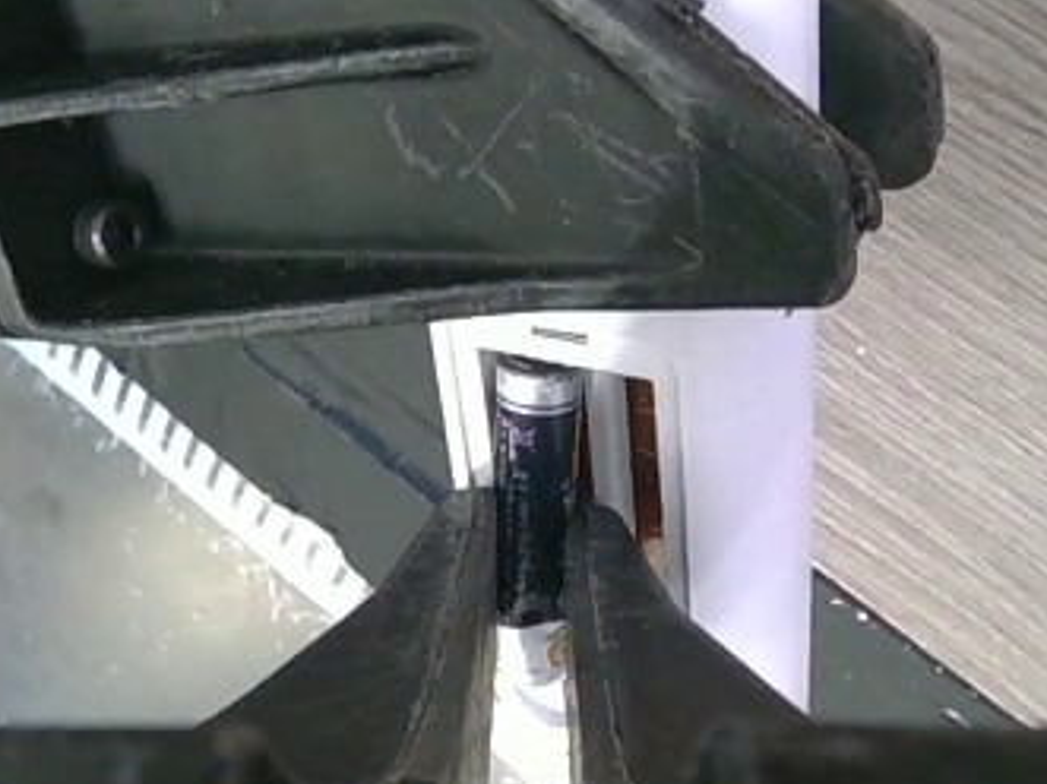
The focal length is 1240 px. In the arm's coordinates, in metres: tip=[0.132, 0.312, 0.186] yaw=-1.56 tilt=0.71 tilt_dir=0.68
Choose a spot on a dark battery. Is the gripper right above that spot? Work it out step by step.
Dark battery: at (542, 447)
Spot straight below the gripper: (881, 241)
Gap right in the image ≈ 0.005 m, ignoring height (the point only appears left of the landing spot because of the viewpoint)
Gap up in the image ≈ 0.013 m, ignoring height (the point only appears below the landing spot because of the viewpoint)
Image right, in the arm's axes = (cos(yaw), sin(yaw)) = (cos(-1.56), sin(-1.56)) = (0.011, -1.000)
Image up, in the arm's axes = (-sin(yaw), cos(yaw)) = (1.000, 0.011)
Move = gap right × image right + gap up × image up = 0.005 × (0.011, -1.000) + 0.013 × (1.000, 0.011) = (0.013, -0.005) m
New position = tip + move = (0.132, 0.312) + (0.013, -0.005) = (0.145, 0.307) m
Length of the move = √(0.013² + (-0.005)²) = 0.014 m
Lined up (within 0.02 m)? 0.014 < 0.02, so yes
